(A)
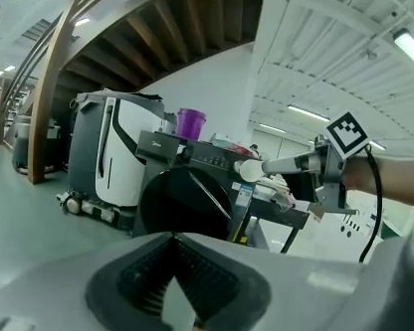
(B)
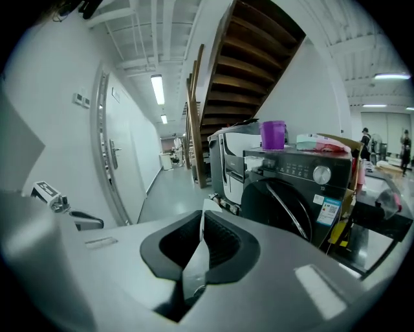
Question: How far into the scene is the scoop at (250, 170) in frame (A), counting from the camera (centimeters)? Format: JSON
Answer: {"answer_cm": 32.6}

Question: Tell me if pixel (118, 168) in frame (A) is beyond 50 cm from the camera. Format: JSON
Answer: {"answer": true}

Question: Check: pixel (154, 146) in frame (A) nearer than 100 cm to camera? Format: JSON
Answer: {"answer": true}

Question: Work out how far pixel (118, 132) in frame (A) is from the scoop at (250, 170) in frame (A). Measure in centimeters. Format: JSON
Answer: {"answer_cm": 92.0}

